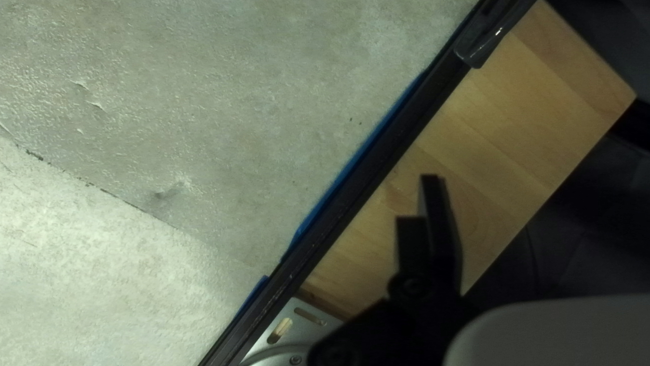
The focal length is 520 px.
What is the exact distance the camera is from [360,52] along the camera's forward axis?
0.350 metres

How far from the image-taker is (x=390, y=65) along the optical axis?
0.355 metres

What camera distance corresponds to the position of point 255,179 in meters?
0.377

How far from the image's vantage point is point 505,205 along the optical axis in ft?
1.347

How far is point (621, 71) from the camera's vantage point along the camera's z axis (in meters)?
0.375

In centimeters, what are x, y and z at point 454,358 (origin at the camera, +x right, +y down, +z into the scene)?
(1.9, 2.6, 7.6)

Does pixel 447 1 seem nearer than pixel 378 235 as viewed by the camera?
Yes

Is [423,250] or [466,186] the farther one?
[466,186]

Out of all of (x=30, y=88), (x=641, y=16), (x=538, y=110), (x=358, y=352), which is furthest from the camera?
(x=538, y=110)

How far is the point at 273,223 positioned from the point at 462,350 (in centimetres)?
32.2

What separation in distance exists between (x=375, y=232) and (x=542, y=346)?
0.337 m

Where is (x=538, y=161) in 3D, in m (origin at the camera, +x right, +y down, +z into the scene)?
(0.172, -0.017, 0.399)

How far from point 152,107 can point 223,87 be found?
48 millimetres

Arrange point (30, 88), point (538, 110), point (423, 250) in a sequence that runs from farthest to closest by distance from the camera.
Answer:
1. point (538, 110)
2. point (30, 88)
3. point (423, 250)

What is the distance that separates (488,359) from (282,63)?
30.0 cm

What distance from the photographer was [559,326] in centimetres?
7.4

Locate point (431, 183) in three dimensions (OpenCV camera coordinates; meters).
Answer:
(0.029, 0.000, 0.138)

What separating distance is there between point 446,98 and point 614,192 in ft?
3.762

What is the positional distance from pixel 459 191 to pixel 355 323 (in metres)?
0.314

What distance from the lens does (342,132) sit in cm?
37.0

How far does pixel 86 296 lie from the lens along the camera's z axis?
0.398 metres

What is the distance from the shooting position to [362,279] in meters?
0.422
